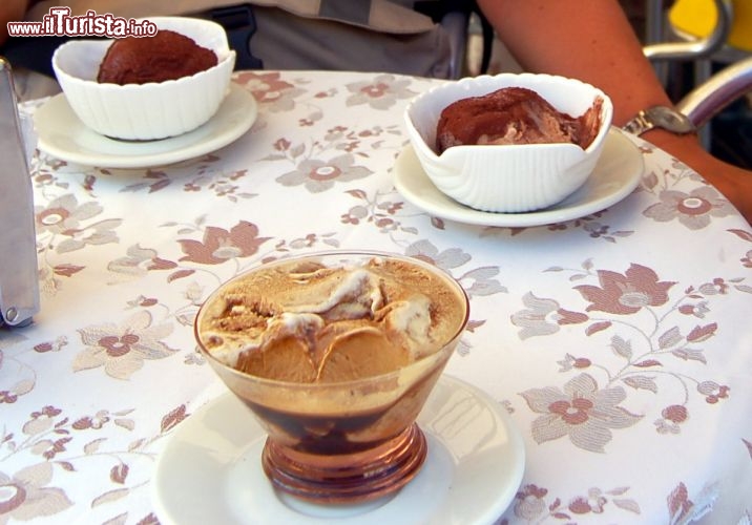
Depth ordering question: the white fluted bowl at pixel (507, 162) in front of the spot at (528, 420) relative to the camera?
Options: Yes | No

No

Depth to the glass dessert cup, please.
Options: 33.0cm | 62.8cm | 119.4cm

62.8cm

Guess how far the white saucer at pixel (576, 206) is from the lens.
Options: 88.4cm | 168.2cm

88.4cm

